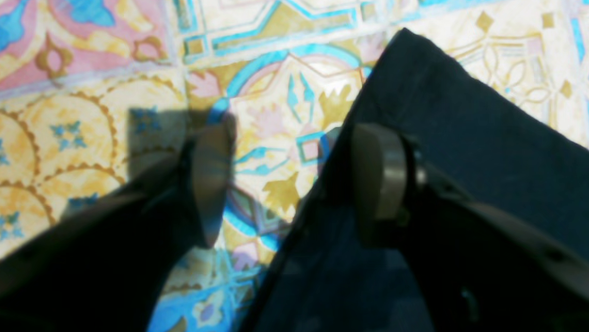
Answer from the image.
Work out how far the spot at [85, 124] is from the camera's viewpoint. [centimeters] Depth: 11.0 cm.
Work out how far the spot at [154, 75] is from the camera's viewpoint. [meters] 0.112 m.
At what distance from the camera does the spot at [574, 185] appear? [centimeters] It's 13.4 cm away.
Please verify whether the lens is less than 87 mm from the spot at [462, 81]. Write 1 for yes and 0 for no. 0
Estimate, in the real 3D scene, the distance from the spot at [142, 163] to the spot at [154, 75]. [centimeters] About 3.4 cm, straight-line.
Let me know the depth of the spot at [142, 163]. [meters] That's 0.113 m.
